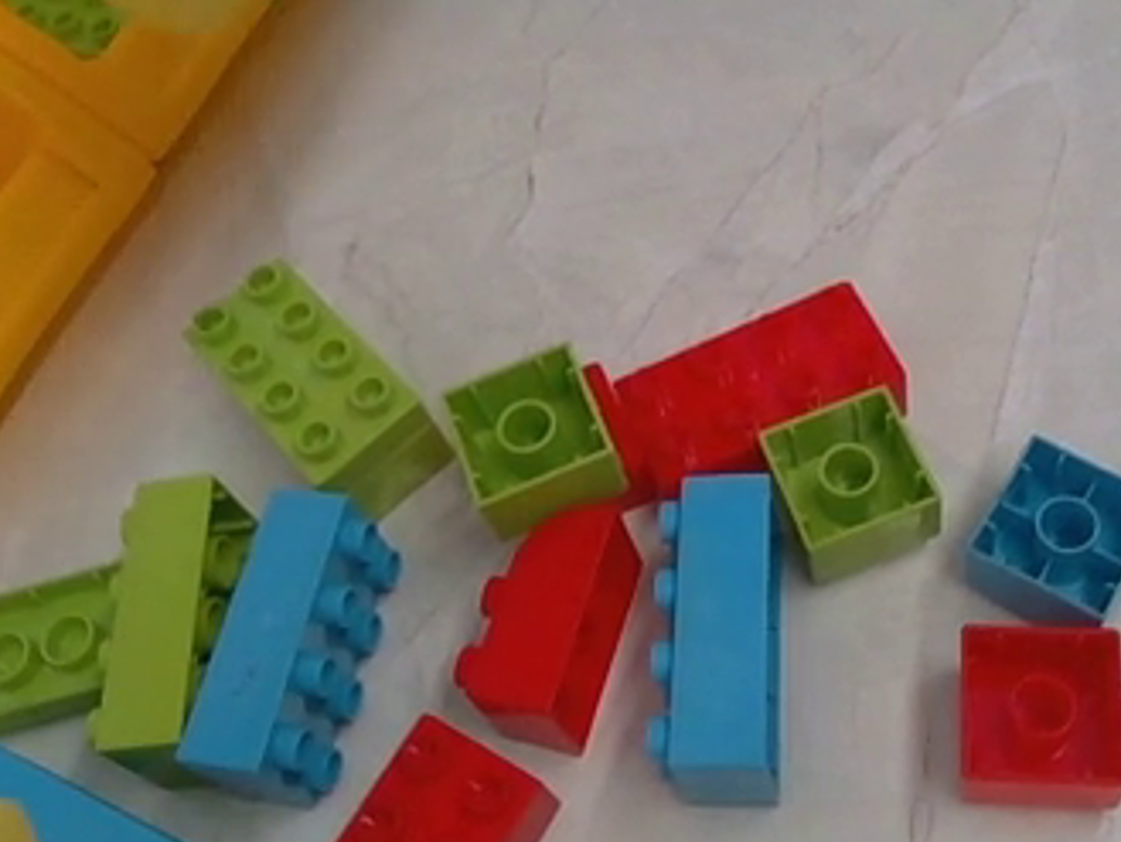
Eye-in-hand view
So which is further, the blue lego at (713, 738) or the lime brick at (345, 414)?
the lime brick
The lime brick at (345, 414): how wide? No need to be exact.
3 cm
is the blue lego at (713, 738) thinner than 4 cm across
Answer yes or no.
yes
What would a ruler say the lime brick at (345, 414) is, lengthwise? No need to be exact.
7 cm
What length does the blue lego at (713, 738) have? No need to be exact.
7 cm
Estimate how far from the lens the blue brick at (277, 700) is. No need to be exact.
28 cm
